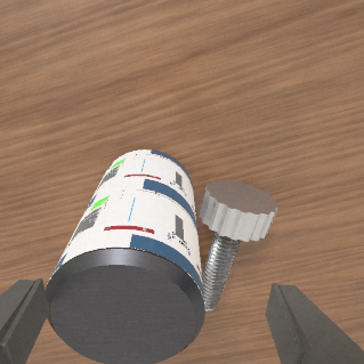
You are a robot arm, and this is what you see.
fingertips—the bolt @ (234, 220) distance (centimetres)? 9
